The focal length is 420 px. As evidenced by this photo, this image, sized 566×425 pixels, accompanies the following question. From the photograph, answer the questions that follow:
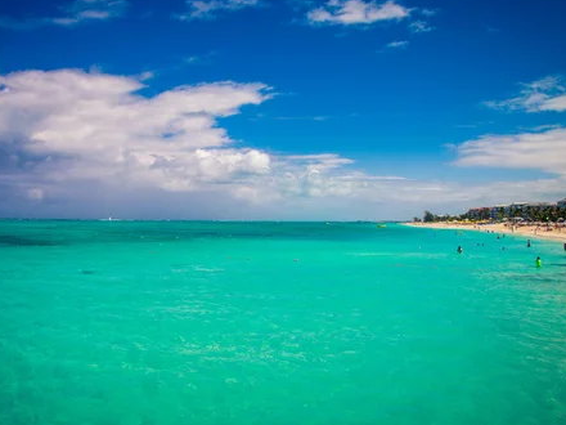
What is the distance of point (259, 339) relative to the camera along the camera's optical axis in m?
17.1

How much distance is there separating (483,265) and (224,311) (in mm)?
33442

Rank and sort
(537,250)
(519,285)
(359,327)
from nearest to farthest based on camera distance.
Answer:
(359,327) < (519,285) < (537,250)

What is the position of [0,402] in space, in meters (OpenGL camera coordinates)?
(-7.44, -4.99, -10.56)

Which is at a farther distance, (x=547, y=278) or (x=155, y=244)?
(x=155, y=244)

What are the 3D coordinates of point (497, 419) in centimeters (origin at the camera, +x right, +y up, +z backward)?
(530, -516, -1116)

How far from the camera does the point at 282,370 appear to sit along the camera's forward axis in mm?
13788

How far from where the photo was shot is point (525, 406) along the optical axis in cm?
1187

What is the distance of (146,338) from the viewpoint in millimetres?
16656

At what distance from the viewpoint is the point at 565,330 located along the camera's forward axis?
1929 cm

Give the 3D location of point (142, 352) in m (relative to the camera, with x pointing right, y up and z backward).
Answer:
(-5.15, -5.07, -14.99)

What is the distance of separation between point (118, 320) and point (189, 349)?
571 cm

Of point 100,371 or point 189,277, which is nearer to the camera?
point 100,371

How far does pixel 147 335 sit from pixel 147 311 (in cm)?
455

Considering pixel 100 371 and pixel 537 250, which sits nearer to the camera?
pixel 100 371

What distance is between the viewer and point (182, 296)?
2537cm

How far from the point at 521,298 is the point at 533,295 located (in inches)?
55.4

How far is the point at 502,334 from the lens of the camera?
61.5 ft

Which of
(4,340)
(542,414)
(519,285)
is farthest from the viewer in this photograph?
(519,285)

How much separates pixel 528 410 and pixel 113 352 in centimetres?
1286

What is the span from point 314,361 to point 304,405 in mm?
3339

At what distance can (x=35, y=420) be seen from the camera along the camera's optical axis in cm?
979

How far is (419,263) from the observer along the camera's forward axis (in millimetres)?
48104
